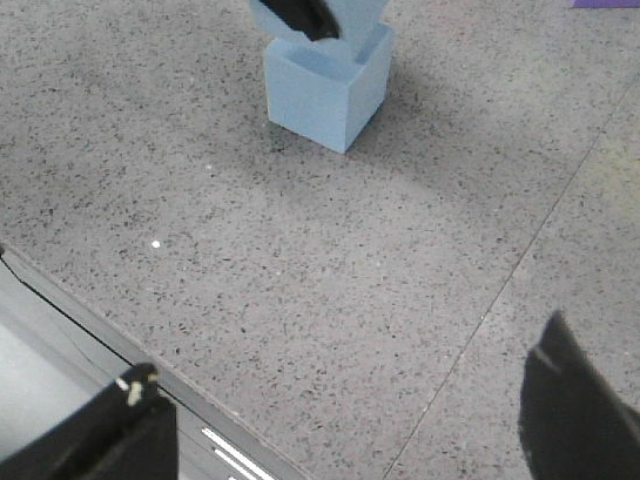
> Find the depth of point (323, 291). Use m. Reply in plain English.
It's about 0.326m away.
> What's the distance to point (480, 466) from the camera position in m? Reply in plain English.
I'd say 0.279m.
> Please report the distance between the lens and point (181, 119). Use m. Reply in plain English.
Its depth is about 0.392m.
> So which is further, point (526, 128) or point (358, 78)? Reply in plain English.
My answer is point (526, 128).
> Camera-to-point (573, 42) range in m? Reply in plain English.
0.449m from the camera.
